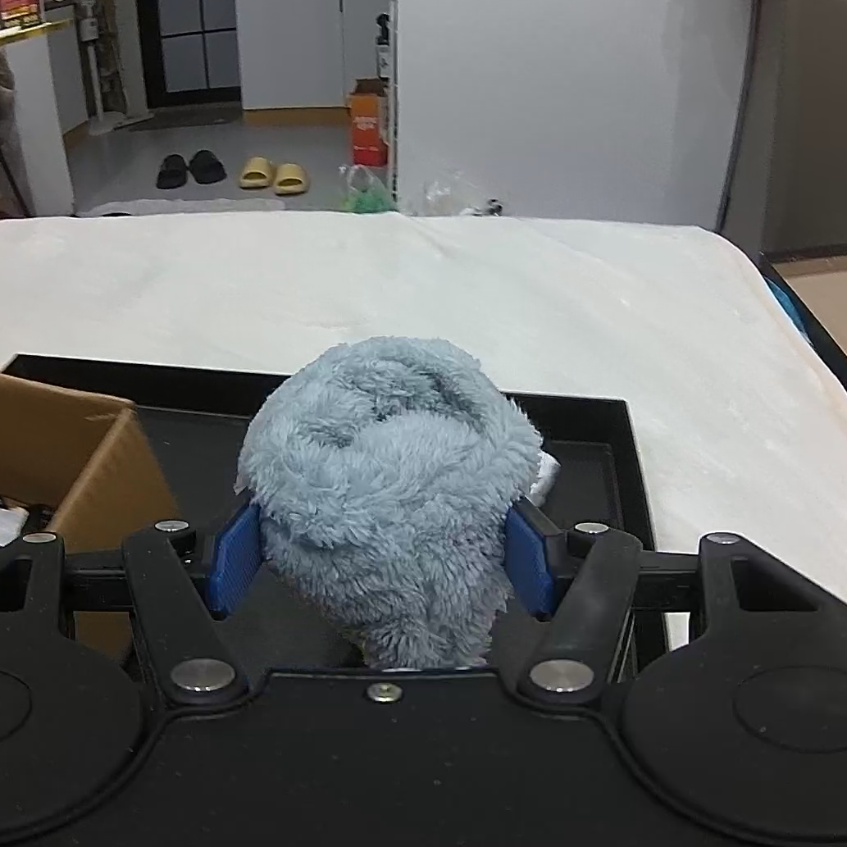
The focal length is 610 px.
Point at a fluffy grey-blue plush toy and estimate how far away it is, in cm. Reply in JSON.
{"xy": [389, 492], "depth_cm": 12.3}
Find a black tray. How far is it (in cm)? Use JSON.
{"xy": [626, 434], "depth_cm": 28.2}
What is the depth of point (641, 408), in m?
0.344
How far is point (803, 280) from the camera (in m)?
0.463
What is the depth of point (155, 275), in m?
0.511
